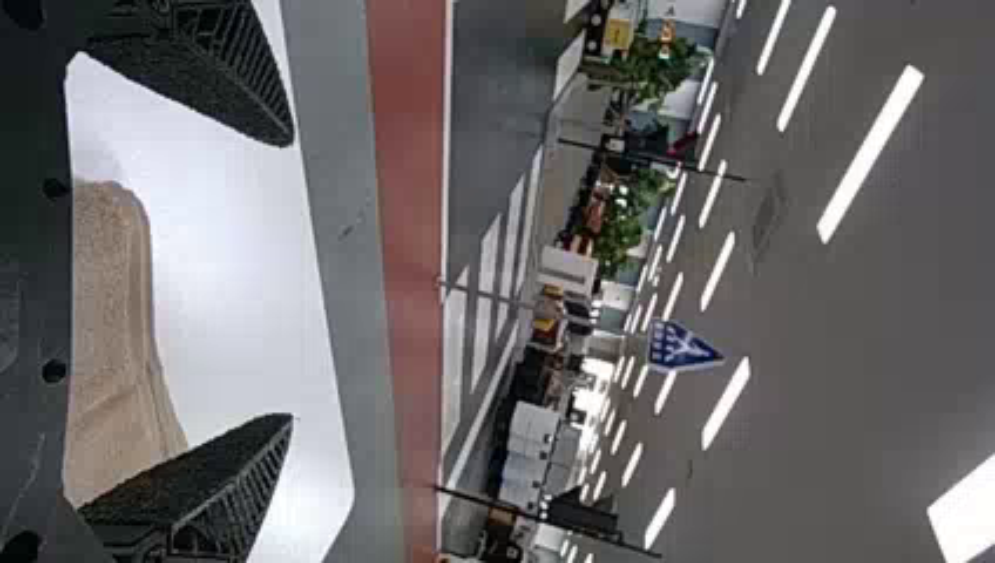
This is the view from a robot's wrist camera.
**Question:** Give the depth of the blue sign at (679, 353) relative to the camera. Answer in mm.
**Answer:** 3252

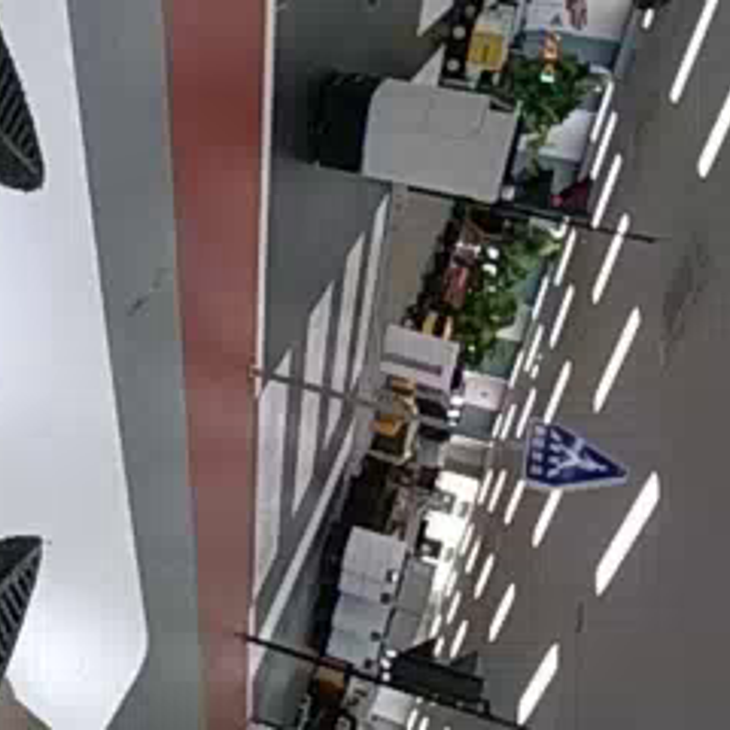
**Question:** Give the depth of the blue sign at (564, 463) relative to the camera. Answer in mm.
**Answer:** 3236

